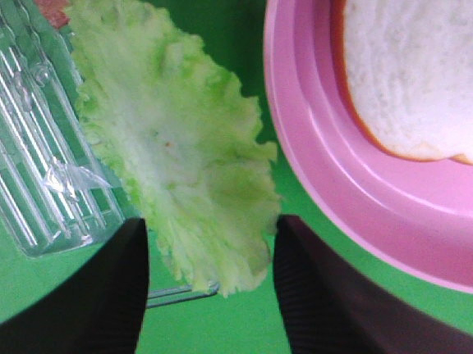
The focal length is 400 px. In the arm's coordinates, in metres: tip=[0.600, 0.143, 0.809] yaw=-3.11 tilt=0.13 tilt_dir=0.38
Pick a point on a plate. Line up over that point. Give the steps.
Plate: pixel (404, 210)
Spot straight below the gripper: (212, 221)
Gap right in the picture: about 0.080 m
Gap up in the picture: about -0.020 m (measured in the arm's xy plane; from this camera angle, the point appears above the landing spot)
Picture right, in the arm's axes = (cos(yaw), sin(yaw)) = (cos(-3.11), sin(-3.11)) = (-1.000, -0.032)
Picture up, in the arm's axes = (-sin(yaw), cos(yaw)) = (0.032, -1.000)
Move = gap right * picture right + gap up * picture up = 0.080 * (-1.000, -0.032) + (-0.020) * (0.032, -1.000) = (-0.081, 0.017) m
Goal = tip + move = (0.600, 0.143) + (-0.081, 0.017) = (0.519, 0.160) m
Distance to move = sqrt((-0.081)^2 + 0.017^2) = 0.083 m
Lined up before the move (within 0.02 m)? 0.083 >= 0.02, so no
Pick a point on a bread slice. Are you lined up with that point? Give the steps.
Bread slice: pixel (402, 13)
Spot straight below the gripper: (212, 221)
Gap right in the picture: about 0.059 m
Gap up in the picture: about 0.063 m
Picture right, in the arm's axes = (cos(yaw), sin(yaw)) = (cos(-3.11), sin(-3.11)) = (-1.000, -0.032)
Picture up, in the arm's axes = (-sin(yaw), cos(yaw)) = (0.032, -1.000)
Move = gap right * picture right + gap up * picture up = 0.059 * (-1.000, -0.032) + 0.063 * (0.032, -1.000) = (-0.057, -0.065) m
Goal = tip + move = (0.600, 0.143) + (-0.057, -0.065) = (0.543, 0.078) m
Distance to move = sqrt((-0.057)^2 + (-0.065)^2) = 0.086 m
Lined up (within 0.02 m)? 0.086 >= 0.02, so no
